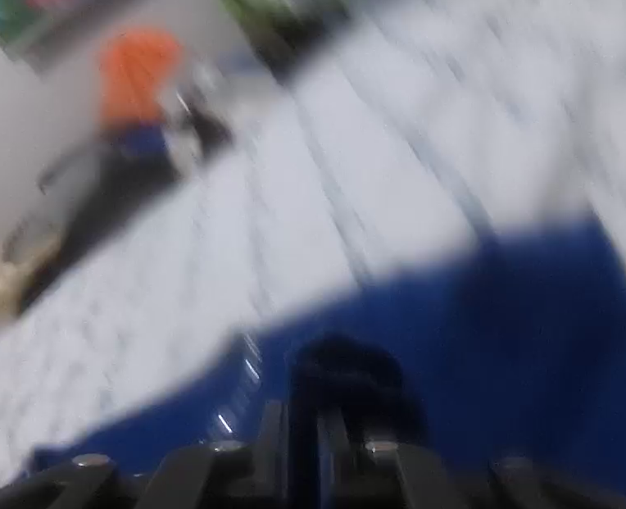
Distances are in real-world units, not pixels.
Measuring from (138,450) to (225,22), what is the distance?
7.849 ft

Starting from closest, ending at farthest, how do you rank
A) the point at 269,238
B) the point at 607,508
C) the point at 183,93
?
1. the point at 607,508
2. the point at 269,238
3. the point at 183,93

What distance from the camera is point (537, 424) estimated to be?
0.160 m

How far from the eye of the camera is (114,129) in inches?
50.62

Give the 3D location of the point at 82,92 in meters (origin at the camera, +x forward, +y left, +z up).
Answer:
(2.177, 0.878, 0.625)

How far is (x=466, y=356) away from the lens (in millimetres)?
195

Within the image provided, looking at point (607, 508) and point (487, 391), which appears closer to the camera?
point (607, 508)

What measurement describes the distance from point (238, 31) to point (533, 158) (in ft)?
7.721

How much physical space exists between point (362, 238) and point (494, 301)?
5.73 inches

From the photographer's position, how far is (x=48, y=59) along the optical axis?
2.095m

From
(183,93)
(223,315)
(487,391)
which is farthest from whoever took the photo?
(183,93)

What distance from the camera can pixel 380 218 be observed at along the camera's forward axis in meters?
0.350

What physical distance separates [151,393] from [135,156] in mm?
586

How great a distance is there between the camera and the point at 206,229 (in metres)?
0.539

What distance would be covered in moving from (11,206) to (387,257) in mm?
2139

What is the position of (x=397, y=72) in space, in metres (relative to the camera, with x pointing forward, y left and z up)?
(0.555, -0.079, 0.170)

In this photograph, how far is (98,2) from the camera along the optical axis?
2.158 m

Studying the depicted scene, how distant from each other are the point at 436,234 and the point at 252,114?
0.603 meters

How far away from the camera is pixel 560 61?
1.185 feet

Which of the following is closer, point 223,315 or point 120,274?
point 223,315

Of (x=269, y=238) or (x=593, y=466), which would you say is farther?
(x=269, y=238)

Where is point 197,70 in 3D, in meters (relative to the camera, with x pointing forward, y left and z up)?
(0.879, 0.172, 0.275)

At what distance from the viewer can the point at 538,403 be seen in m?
0.165
